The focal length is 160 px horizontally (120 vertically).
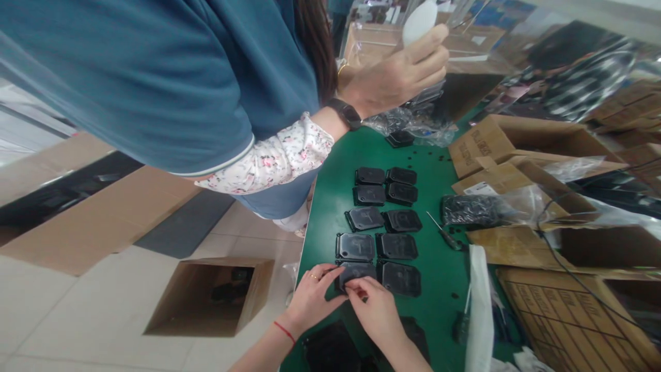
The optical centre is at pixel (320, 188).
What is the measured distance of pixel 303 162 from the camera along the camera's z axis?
0.218 m

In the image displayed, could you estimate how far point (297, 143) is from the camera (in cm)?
20.9

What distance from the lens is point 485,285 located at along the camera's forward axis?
1.278 feet

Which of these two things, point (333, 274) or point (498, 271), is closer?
point (333, 274)

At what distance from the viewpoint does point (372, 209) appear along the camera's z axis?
1.563 ft

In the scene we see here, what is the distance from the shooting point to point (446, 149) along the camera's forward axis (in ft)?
2.335

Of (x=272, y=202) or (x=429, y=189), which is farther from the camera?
(x=429, y=189)

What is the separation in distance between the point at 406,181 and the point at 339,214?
0.273m

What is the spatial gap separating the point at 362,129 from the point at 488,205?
0.572 metres

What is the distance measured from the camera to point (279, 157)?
0.204 metres

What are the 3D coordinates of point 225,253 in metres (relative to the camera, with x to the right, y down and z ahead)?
(-0.672, 0.610, 1.164)

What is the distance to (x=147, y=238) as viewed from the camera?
102.3 centimetres

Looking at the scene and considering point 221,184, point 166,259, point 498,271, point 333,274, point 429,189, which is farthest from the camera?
point 166,259

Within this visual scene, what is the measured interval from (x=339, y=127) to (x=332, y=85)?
0.143 meters

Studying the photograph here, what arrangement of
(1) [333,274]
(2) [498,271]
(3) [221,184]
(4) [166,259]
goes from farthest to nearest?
1. (4) [166,259]
2. (2) [498,271]
3. (1) [333,274]
4. (3) [221,184]

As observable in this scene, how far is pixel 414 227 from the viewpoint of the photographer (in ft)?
1.525

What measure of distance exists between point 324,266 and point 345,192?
0.948 feet

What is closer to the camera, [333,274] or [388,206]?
[333,274]

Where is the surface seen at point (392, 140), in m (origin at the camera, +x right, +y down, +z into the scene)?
(0.308, -0.271, 0.694)

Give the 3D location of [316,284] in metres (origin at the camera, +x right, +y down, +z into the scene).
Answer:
(-0.008, 0.263, 0.338)

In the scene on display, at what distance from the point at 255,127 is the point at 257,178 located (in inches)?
3.61

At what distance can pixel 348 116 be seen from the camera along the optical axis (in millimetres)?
221

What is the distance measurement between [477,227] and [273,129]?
61.5 cm
